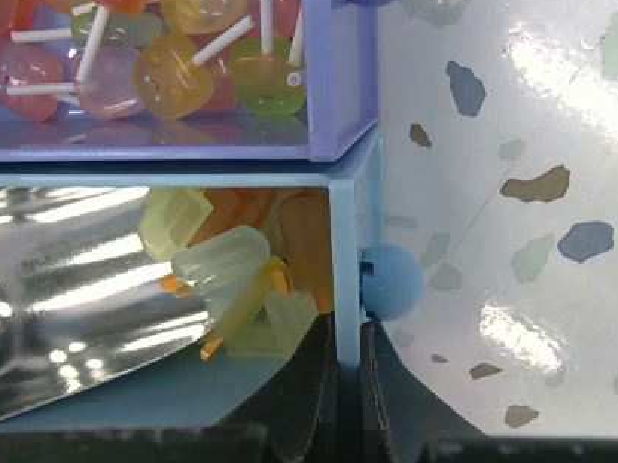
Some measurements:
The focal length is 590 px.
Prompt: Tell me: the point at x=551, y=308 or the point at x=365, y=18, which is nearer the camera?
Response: The point at x=365, y=18.

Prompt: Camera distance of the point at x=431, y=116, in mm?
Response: 167 millimeters.

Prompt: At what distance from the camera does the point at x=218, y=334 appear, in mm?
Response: 167 millimeters.

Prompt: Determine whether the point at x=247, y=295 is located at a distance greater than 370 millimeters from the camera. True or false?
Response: False.

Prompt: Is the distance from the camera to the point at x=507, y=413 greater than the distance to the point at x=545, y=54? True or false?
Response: True.

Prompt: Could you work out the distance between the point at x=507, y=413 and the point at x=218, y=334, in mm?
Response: 99 millimeters.

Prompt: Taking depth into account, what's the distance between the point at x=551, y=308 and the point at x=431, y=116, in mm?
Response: 70 millimeters.

